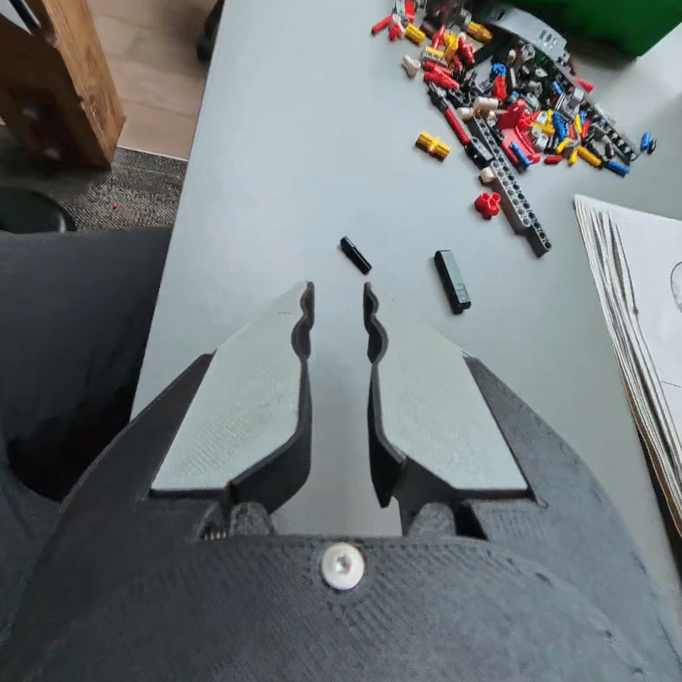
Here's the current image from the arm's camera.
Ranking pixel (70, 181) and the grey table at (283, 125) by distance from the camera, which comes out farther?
Probably pixel (70, 181).
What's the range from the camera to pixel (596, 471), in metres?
0.205 metres, roughly.
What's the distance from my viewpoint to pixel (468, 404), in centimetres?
8.2 centimetres from the camera.
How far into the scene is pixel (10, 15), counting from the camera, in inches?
Roughly 10.9 inches.
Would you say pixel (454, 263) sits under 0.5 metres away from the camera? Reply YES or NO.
YES.
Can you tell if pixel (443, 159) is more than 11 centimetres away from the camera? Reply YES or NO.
YES.
